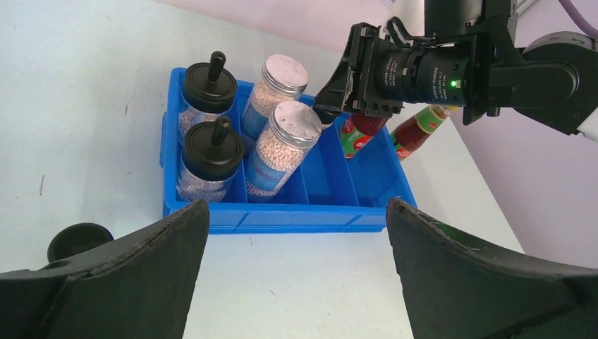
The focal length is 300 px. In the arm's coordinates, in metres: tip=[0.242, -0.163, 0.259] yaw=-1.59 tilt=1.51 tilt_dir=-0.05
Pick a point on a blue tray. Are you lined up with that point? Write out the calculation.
Blue tray: at (302, 215)
Spot straight below the gripper: (198, 307)
Error right in the picture ≈ 0.094 m
Error up in the picture ≈ 0.104 m
Picture right, in the arm's axes = (cos(yaw), sin(yaw)) = (cos(-1.59), sin(-1.59)) = (-0.019, -1.000)
Picture up, in the arm's axes = (-sin(yaw), cos(yaw)) = (1.000, -0.019)
Move = error right × picture right + error up × picture up = 0.094 × (-0.019, -1.000) + 0.104 × (1.000, -0.019) = (0.102, -0.096) m
Target = tip + move = (0.242, -0.163) + (0.102, -0.096) = (0.344, -0.259) m
Distance to move = √(0.102² + (-0.096)²) = 0.140 m
Lined up (within 0.02 m)? 0.140 ≥ 0.02, so no
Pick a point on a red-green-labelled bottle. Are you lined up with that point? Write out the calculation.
Red-green-labelled bottle: at (362, 126)
Spot straight below the gripper: (198, 307)
Error right in the picture ≈ 0.180 m
Error up in the picture ≈ 0.259 m
Picture right, in the arm's axes = (cos(yaw), sin(yaw)) = (cos(-1.59), sin(-1.59)) = (-0.019, -1.000)
Picture up, in the arm's axes = (-sin(yaw), cos(yaw)) = (1.000, -0.019)
Move = error right × picture right + error up × picture up = 0.180 × (-0.019, -1.000) + 0.259 × (1.000, -0.019) = (0.256, -0.185) m
Target = tip + move = (0.242, -0.163) + (0.256, -0.185) = (0.498, -0.348) m
Distance to move = √(0.256² + (-0.185)²) = 0.316 m
Lined up (within 0.02 m)? 0.316 ≥ 0.02, so no
